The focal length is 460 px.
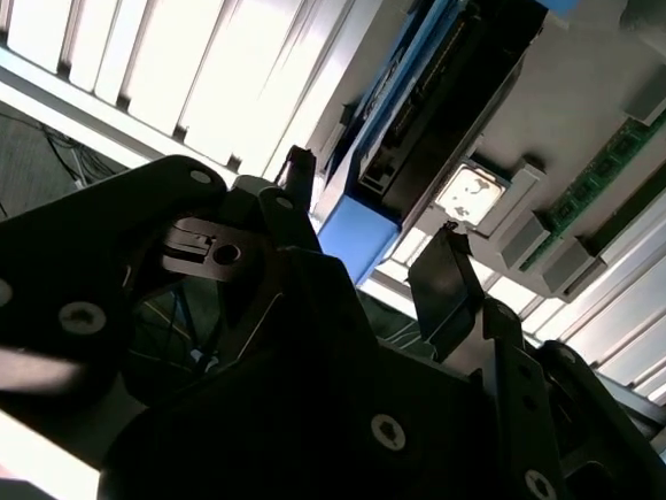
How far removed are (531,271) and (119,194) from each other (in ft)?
0.933

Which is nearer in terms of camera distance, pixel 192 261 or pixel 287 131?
pixel 192 261

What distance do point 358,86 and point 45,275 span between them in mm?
227

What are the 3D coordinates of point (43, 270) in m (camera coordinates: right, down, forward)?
(-0.042, 0.003, 0.066)

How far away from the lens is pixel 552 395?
0.108 metres

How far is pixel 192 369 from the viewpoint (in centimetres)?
153.3

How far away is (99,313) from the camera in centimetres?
6.4

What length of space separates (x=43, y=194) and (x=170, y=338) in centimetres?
56.7

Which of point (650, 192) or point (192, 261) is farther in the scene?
point (650, 192)

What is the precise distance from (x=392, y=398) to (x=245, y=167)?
254 millimetres

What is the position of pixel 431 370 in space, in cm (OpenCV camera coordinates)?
(1.9, 2.4, 8.9)

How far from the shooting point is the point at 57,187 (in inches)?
50.34

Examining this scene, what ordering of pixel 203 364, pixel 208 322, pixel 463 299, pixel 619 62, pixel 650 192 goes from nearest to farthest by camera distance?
pixel 463 299, pixel 619 62, pixel 650 192, pixel 203 364, pixel 208 322

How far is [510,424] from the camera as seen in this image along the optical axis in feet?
0.251

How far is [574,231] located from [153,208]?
0.281 metres

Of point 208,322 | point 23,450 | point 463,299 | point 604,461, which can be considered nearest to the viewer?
point 23,450

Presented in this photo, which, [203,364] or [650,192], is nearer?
[650,192]

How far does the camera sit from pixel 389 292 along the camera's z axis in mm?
340

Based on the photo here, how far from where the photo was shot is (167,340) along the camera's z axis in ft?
4.832

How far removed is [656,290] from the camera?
0.318 meters

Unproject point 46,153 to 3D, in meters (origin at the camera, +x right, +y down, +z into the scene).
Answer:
(-0.780, -0.263, 1.228)

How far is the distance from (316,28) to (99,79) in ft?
0.463

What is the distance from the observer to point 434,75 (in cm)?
11.9
